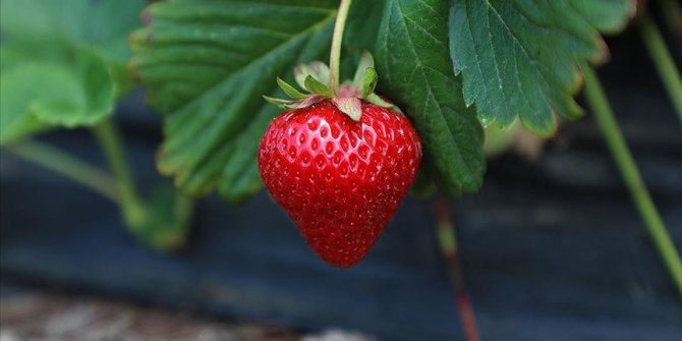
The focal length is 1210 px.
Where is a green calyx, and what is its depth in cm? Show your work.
Position in the image: (324, 91)
Edge pixels: (263, 96), (399, 108)
Apparent size = sqrt((399 - 263)^2 + (108 - 96)^2) = 137 px
Physical size ≈ 3.2 cm
Depth = focal length * physical size / apparent size = 1210 * 3.2 / 137 = 28.3 cm
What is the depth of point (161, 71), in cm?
33.1
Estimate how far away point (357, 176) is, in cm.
27.7
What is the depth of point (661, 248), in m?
0.383
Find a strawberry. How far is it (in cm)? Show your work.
Position in the image: (339, 161)
Edge pixels: (325, 65), (347, 267)
Apparent size = sqrt((347 - 325)^2 + (267 - 65)^2) = 203 px
Physical size ≈ 4.7 cm
Depth = focal length * physical size / apparent size = 1210 * 4.7 / 203 = 28.0 cm
